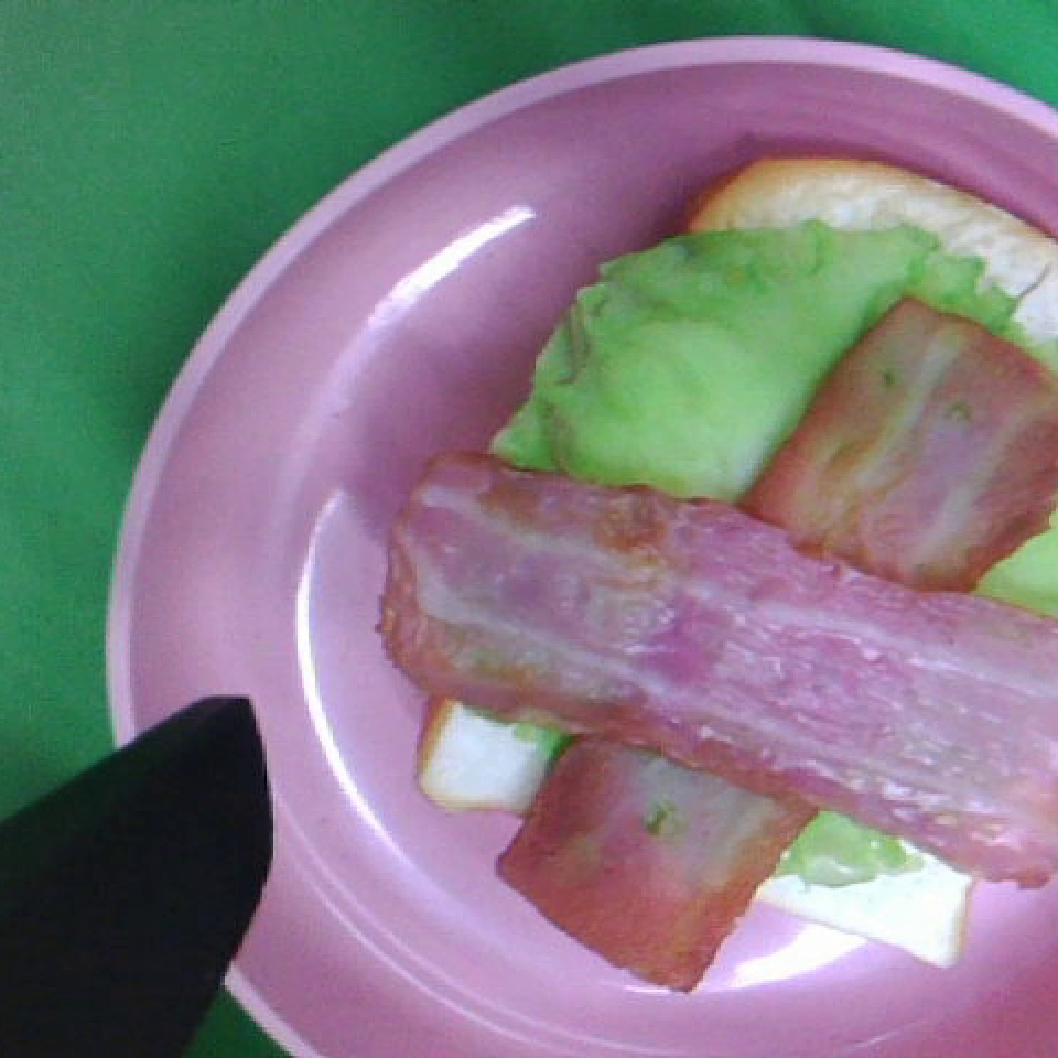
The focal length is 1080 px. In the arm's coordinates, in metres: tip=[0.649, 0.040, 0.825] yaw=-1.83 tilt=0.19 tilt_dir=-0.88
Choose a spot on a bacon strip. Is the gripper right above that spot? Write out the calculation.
Bacon strip: pixel (631, 616)
Where the gripper would land: (642, 599)
Gap right in the picture ~ -0.001 m
Gap up in the picture ~ -0.002 m
Picture right, in the arm's axes = (cos(yaw), sin(yaw)) = (cos(-1.83), sin(-1.83)) = (-0.256, -0.967)
Picture up, in the arm's axes = (-sin(yaw), cos(yaw)) = (0.967, -0.256)
Move = gap right * picture right + gap up * picture up = -0.001 * (-0.256, -0.967) + (-0.002) * (0.967, -0.256) = (-0.002, 0.001) m
Target = tip + move = (0.649, 0.040) + (-0.002, 0.001) = (0.647, 0.041) m
Length of the move = sqrt((-0.002)**2 + 0.001**2) = 0.002 m
Lined up (within 0.02 m)? 0.002 < 0.02, so yes
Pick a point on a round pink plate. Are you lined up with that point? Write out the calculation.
Round pink plate: pixel (375, 347)
Where the gripper would land: (642, 599)
Gap right in the picture ~ -0.044 m
Gap up in the picture ~ 0.039 m
Picture right, in the arm's axes = (cos(yaw), sin(yaw)) = (cos(-1.83), sin(-1.83)) = (-0.256, -0.967)
Picture up, in the arm's axes = (-sin(yaw), cos(yaw)) = (0.967, -0.256)
Move = gap right * picture right + gap up * picture up = -0.044 * (-0.256, -0.967) + 0.039 * (0.967, -0.256) = (0.049, 0.033) m
Target = tip + move = (0.649, 0.040) + (0.049, 0.033) = (0.698, 0.073) m
Length of the move = sqrt(0.049**2 + 0.033**2) = 0.059 m
Lined up (within 0.02 m)? 0.059 >= 0.02, so no
